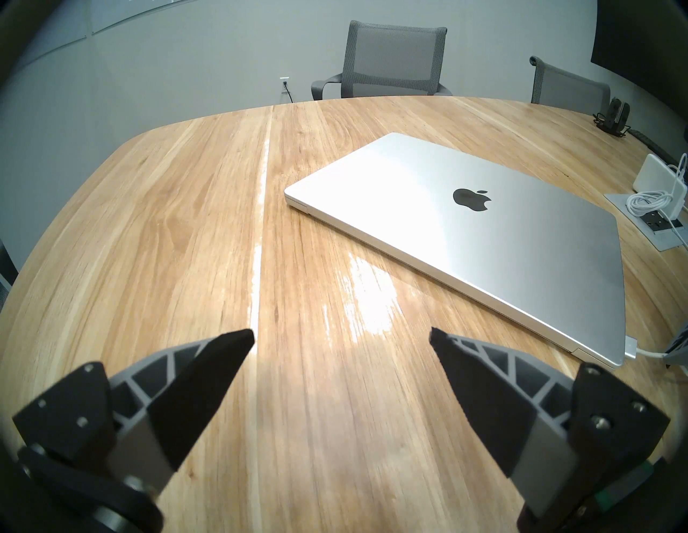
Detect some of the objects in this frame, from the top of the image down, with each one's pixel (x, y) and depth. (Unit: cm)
gray mesh office chair: [380, 60], 110.5 cm
silver laptop: [540, 255], 19.6 cm

